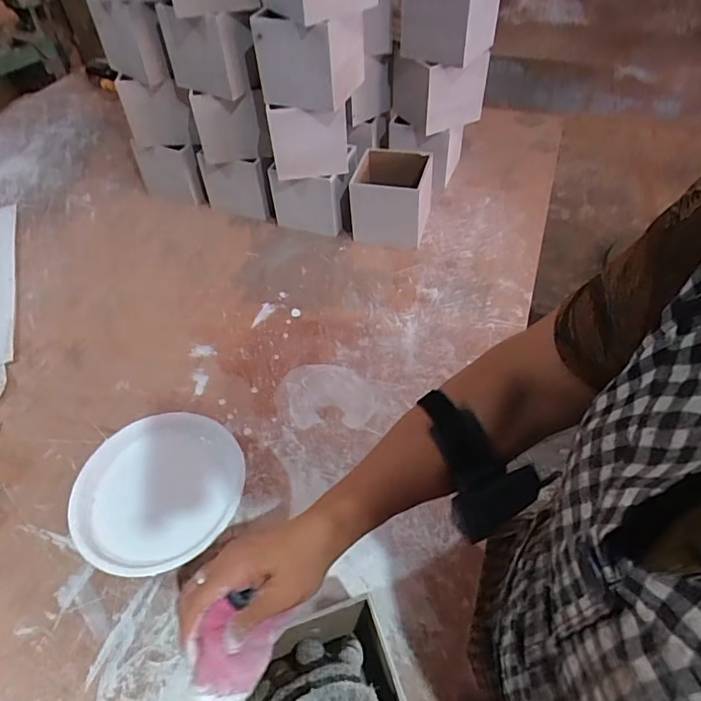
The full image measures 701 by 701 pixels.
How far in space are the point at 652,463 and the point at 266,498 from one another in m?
0.43

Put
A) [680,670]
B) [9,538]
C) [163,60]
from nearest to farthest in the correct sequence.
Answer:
[680,670] → [9,538] → [163,60]

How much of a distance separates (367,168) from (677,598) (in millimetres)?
726

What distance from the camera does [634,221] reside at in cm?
190.1

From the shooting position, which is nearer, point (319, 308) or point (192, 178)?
point (319, 308)

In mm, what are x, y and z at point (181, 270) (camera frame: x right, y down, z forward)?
(-274, -130, 835)

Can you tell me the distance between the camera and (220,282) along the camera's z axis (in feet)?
2.62

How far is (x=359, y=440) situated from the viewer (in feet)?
2.00

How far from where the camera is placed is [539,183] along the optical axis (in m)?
0.94

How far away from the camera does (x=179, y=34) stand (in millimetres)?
755

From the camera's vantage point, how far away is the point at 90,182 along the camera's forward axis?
1.00m

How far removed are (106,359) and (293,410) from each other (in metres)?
0.28

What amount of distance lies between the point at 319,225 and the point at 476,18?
37.6cm

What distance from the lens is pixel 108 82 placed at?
1253mm

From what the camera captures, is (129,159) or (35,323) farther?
(129,159)

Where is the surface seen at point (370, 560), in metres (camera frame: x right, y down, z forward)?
(0.021, 0.214, 0.524)

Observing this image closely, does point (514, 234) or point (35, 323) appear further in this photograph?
point (514, 234)

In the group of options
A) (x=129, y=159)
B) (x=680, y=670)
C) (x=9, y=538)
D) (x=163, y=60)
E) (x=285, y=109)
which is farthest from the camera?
(x=129, y=159)

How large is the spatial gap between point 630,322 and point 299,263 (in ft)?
1.95

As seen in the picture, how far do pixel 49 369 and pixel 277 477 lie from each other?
0.37 meters

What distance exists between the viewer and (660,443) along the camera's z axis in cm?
21.8

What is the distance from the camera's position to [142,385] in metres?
0.68

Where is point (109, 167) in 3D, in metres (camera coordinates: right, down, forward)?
(-0.482, -0.365, 1.027)
